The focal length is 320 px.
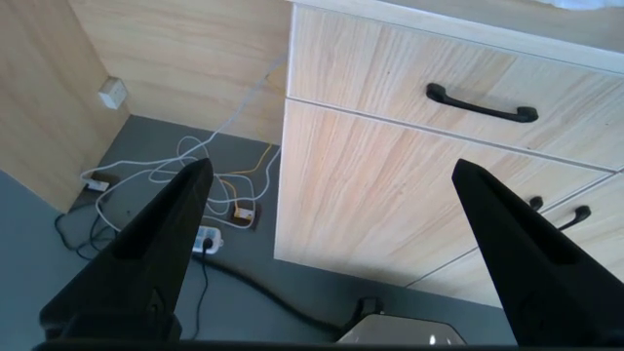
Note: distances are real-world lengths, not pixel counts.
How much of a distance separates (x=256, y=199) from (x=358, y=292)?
1.481 ft

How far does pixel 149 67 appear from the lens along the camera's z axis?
998mm

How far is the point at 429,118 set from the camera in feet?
1.301

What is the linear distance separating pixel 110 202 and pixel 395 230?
2.935 feet

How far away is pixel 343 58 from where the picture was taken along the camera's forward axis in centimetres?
34.2

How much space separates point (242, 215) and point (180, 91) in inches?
18.03

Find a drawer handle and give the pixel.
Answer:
[480, 107]

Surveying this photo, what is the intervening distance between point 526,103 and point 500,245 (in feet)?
1.078

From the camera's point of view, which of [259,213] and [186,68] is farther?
[259,213]

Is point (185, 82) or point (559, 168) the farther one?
point (185, 82)

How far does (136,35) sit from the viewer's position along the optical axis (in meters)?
0.909

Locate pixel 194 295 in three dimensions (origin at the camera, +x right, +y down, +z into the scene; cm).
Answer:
(-34.4, 35.0, 95.4)

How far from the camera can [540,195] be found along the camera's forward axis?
493 millimetres

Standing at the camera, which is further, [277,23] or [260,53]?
[260,53]

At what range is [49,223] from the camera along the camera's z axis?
0.985 meters

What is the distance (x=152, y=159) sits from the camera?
1121mm

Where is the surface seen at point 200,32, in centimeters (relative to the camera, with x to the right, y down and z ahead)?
(-29.7, -39.3, 86.9)

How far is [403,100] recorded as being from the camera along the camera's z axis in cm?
38.0
